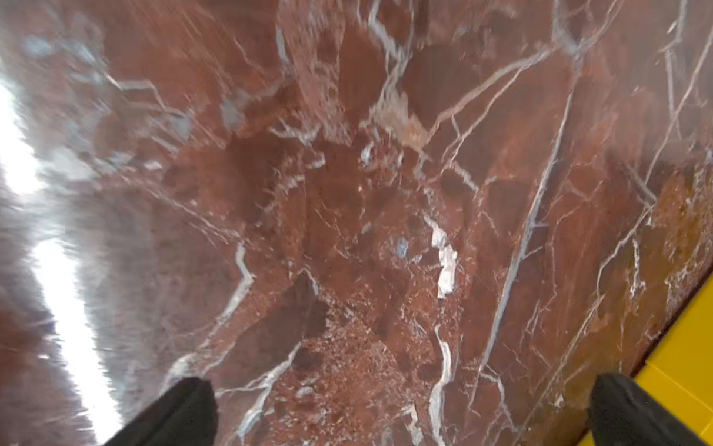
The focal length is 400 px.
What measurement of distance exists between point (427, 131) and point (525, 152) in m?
0.070

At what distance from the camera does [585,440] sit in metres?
0.357

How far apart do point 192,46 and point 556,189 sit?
219 millimetres

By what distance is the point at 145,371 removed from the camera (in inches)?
7.79

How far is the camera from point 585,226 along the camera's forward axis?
0.881 ft

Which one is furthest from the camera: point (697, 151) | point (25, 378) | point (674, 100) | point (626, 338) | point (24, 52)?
point (626, 338)

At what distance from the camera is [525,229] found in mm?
250

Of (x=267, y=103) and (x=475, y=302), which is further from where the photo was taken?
(x=475, y=302)

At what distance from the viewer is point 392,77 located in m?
0.183

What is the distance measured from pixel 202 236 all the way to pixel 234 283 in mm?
27

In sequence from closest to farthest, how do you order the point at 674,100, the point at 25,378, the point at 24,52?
the point at 24,52, the point at 25,378, the point at 674,100

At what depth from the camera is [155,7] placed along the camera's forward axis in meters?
0.145

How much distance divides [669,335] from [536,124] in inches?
10.56

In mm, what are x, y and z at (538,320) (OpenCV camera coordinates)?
(134, 65, 285)

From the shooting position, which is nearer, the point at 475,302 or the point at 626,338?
the point at 475,302

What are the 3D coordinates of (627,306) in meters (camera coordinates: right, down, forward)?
(0.232, 0.066, 0.323)

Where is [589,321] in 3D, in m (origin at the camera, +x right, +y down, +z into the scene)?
(0.188, 0.073, 0.310)

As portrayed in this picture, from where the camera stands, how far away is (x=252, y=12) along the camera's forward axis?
0.508 ft

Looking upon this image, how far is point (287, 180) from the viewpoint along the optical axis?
186mm

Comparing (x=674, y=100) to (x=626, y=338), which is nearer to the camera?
(x=674, y=100)

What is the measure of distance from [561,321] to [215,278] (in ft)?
0.812

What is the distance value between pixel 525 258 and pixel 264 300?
16.7cm

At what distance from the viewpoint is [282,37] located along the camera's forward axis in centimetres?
16.2
